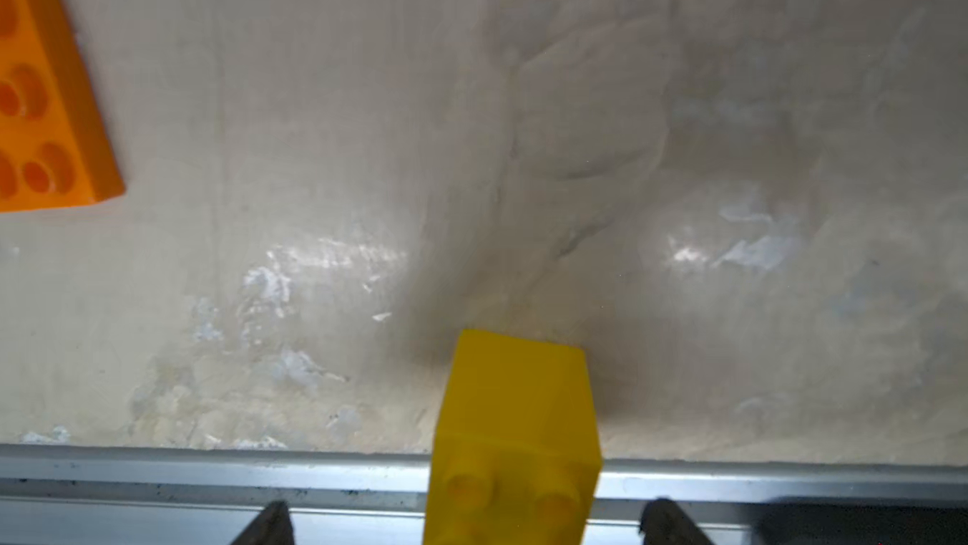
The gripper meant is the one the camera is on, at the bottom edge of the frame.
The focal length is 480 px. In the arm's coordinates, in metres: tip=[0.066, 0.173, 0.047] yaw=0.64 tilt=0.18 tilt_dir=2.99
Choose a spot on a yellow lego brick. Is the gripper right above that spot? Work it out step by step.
Yellow lego brick: at (517, 449)
Spot straight below the gripper: (472, 537)
Gap right in the picture ≈ 0.009 m
Gap up in the picture ≈ 0.018 m
Picture right, in the arm's axes = (cos(yaw), sin(yaw)) = (cos(0.64), sin(0.64)) = (0.802, 0.597)
Picture up, in the arm's axes = (-sin(yaw), cos(yaw)) = (-0.597, 0.802)
Move = gap right · picture right + gap up · picture up = 0.009 · (0.802, 0.597) + 0.018 · (-0.597, 0.802) = (-0.004, 0.020) m
Target = tip + move = (0.066, 0.173) + (-0.004, 0.020) = (0.062, 0.193) m
Length of the move = √((-0.004)² + 0.020²) = 0.02040 m
Lined up (within 0.02 m)? 0.02040 ≥ 0.02, so no
